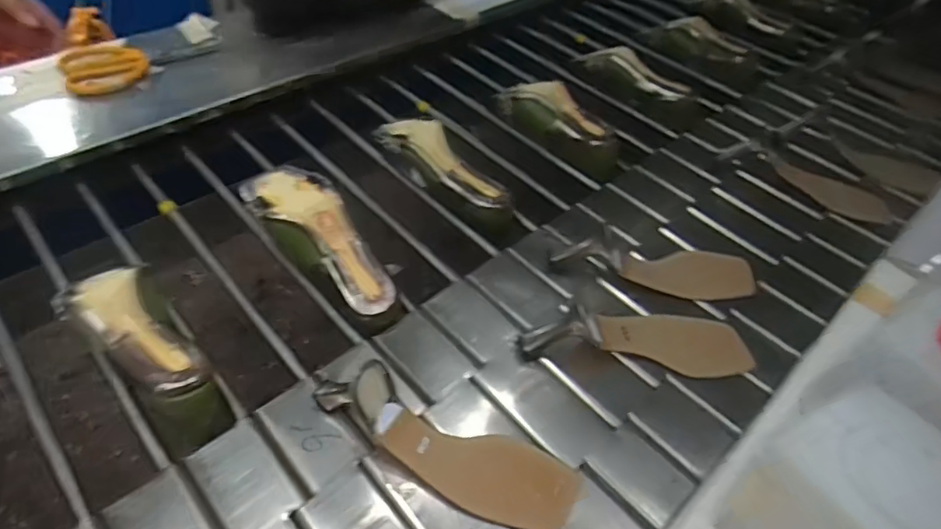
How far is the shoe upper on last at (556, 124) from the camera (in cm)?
81.8
